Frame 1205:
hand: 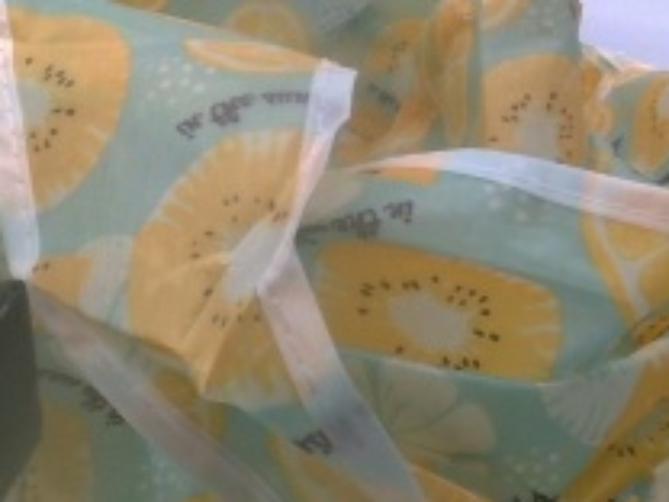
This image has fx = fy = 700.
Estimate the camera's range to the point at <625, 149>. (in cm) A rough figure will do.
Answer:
22 cm.
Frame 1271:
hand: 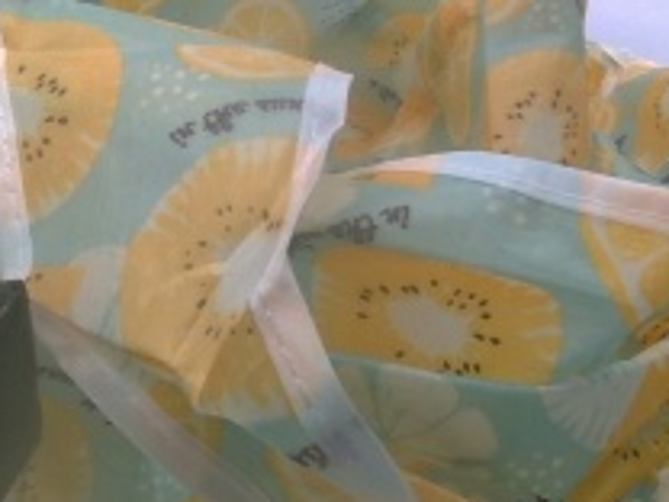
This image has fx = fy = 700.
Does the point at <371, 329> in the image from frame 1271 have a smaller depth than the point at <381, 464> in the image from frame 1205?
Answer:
No.
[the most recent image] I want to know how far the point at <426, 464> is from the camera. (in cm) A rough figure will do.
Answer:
14 cm.
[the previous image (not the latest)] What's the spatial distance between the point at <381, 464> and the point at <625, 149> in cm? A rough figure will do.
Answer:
16 cm.
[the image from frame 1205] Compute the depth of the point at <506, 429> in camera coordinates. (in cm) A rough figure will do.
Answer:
13 cm.
